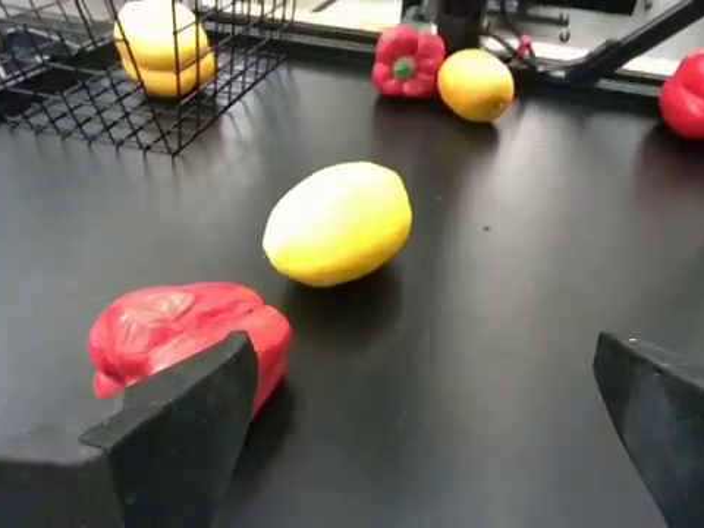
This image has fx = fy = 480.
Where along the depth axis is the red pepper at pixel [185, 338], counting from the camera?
18.4 cm

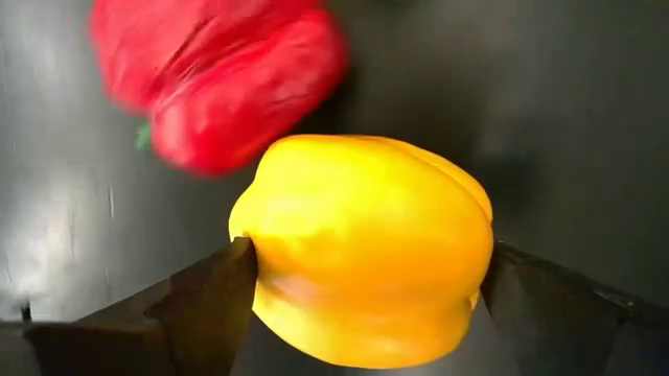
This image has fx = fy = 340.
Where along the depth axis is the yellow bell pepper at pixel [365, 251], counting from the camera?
8.5 cm

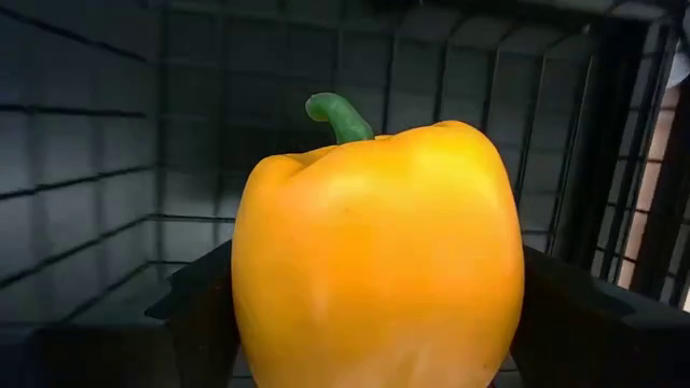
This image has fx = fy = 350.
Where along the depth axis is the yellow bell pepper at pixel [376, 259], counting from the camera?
6.8 cm

